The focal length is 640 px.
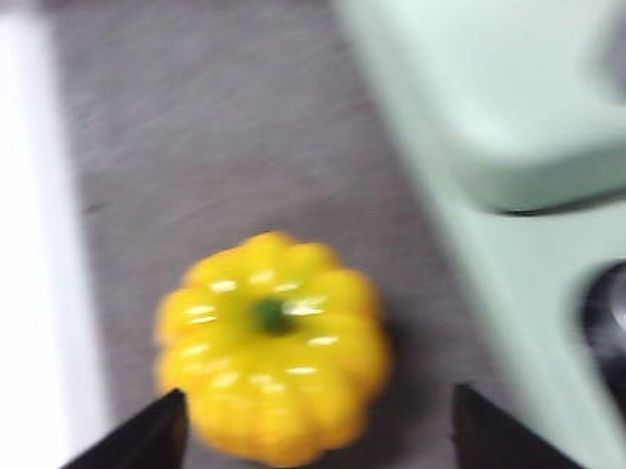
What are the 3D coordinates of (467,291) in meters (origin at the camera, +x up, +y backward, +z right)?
(-0.024, -0.268, 0.064)

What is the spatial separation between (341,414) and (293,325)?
0.109 feet

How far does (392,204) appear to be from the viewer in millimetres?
292

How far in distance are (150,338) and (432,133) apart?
0.14m

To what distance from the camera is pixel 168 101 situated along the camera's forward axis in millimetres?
328

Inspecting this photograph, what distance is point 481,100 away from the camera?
0.21m

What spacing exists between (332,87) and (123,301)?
14.7 cm

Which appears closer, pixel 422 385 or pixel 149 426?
pixel 149 426

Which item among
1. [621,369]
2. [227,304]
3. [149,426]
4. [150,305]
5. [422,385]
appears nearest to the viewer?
[149,426]

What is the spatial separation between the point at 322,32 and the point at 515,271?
0.19 meters

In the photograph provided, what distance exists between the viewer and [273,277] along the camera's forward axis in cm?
22.7

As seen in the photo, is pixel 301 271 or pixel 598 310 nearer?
pixel 598 310

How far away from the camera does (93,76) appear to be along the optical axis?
33.9 centimetres

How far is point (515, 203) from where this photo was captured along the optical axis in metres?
0.22

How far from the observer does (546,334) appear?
0.661 ft

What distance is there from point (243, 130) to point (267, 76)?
36 millimetres

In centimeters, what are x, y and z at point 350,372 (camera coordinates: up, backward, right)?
(-4.6, -21.1, 1.2)

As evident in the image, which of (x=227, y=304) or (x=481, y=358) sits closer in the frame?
(x=227, y=304)

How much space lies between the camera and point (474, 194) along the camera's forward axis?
0.22 meters

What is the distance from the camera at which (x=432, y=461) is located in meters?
0.24

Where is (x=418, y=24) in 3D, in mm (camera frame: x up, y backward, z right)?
(74, -229, 37)

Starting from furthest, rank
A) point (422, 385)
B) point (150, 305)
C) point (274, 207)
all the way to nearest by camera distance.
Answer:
point (274, 207), point (150, 305), point (422, 385)
